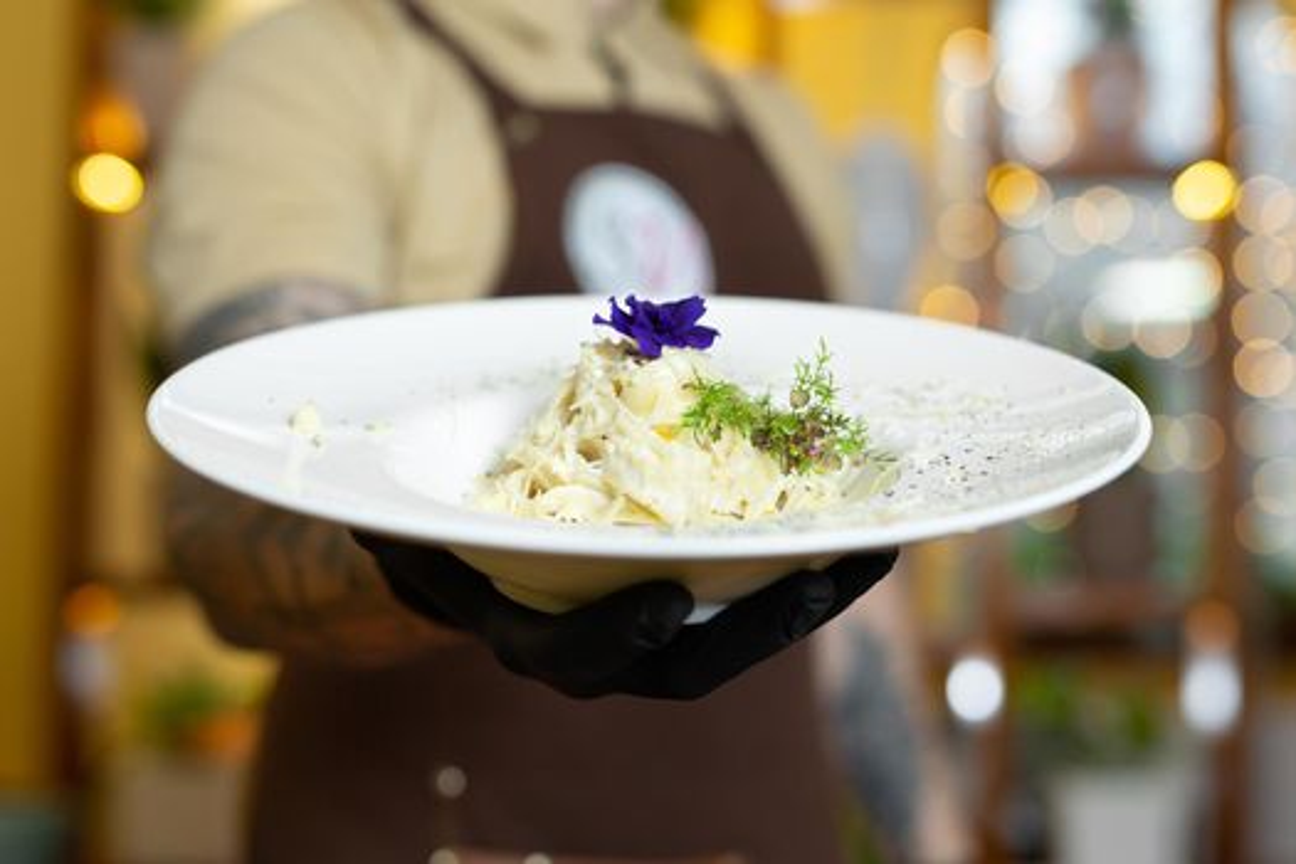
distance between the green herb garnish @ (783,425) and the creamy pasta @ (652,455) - 4.0 cm.
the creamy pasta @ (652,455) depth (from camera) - 85.0 cm.
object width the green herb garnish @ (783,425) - 5.3 cm.
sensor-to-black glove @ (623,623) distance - 80.4 cm.
